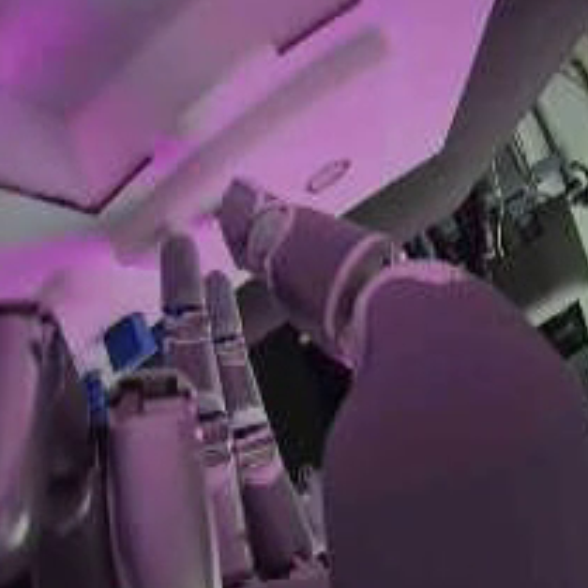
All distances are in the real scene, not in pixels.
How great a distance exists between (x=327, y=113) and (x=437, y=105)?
0.281ft

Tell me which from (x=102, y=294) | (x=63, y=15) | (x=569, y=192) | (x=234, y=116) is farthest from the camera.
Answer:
(x=569, y=192)

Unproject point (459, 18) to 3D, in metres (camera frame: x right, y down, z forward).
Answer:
(0.060, -0.086, 0.122)

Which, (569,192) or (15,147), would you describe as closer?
(15,147)

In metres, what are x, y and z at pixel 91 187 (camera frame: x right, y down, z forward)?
(-0.042, -0.019, 0.073)

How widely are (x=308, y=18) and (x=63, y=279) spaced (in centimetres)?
11.2

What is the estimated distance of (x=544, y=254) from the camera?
1.316 meters

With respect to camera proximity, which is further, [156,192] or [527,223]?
[527,223]

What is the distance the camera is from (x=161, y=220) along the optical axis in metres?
0.134

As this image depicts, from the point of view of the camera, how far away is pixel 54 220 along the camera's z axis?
0.331 ft

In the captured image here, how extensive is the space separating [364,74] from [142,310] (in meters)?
0.138

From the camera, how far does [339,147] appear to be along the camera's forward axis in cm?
16.7

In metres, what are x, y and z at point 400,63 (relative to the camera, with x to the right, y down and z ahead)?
(0.039, -0.072, 0.133)

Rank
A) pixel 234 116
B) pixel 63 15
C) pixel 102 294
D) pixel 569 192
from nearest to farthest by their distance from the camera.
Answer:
pixel 63 15, pixel 234 116, pixel 102 294, pixel 569 192

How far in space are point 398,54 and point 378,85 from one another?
14mm

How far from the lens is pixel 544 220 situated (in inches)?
51.82

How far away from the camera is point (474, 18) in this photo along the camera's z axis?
0.414 ft

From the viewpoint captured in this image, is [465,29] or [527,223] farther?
[527,223]

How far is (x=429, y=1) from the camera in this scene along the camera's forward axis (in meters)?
0.107

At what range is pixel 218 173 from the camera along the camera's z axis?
5.03 inches

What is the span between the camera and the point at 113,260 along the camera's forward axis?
0.458 feet

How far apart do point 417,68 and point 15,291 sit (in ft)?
0.544

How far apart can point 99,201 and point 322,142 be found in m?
0.098
